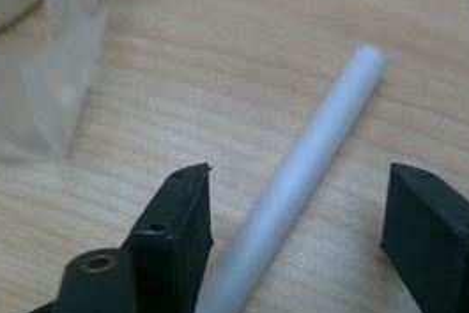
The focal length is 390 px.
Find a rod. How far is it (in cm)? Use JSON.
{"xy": [282, 213], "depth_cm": 11.3}
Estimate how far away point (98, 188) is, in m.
0.127
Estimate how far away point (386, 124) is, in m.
0.131
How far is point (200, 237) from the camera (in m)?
0.088
